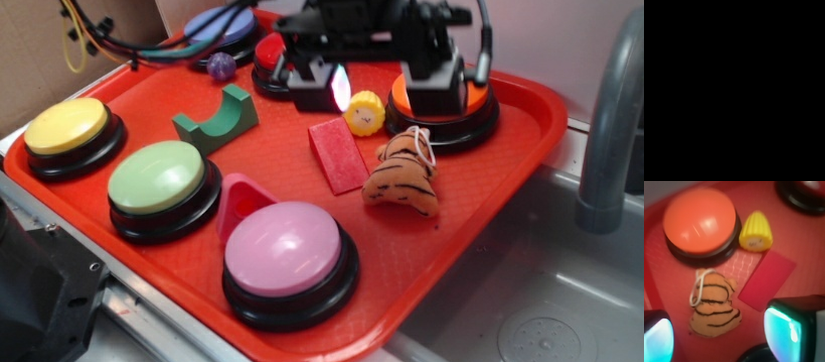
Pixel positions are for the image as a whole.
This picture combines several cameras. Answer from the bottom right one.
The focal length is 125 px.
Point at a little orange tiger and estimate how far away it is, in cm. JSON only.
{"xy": [715, 307], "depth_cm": 10.6}
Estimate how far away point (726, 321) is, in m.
0.11
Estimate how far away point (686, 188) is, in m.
0.14
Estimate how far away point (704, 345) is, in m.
0.13
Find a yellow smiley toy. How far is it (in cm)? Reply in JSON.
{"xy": [756, 231], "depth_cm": 11.4}
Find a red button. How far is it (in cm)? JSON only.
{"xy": [811, 192], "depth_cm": 12.3}
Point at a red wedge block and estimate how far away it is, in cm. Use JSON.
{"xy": [768, 280], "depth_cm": 12.2}
